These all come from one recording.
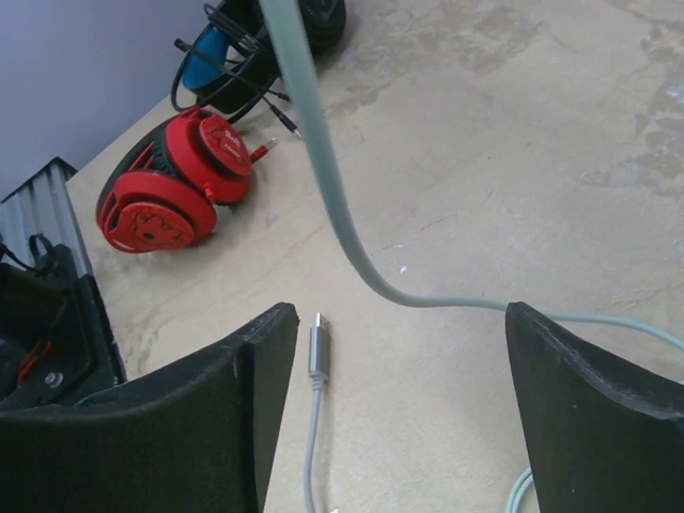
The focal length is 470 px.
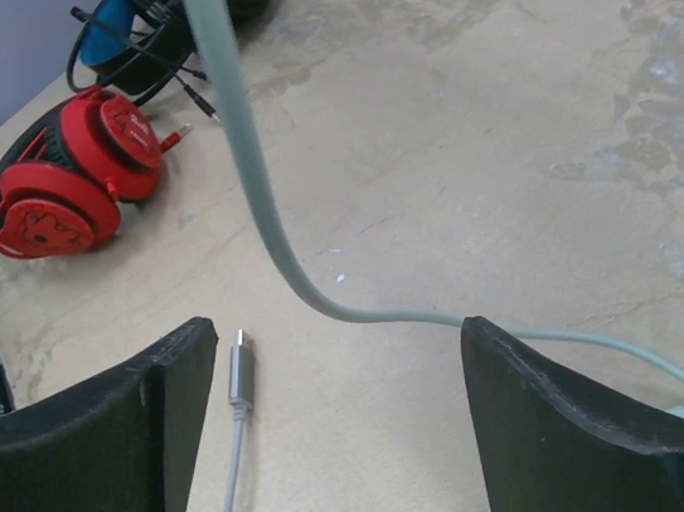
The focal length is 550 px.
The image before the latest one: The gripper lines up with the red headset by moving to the left.
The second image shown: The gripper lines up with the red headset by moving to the left.
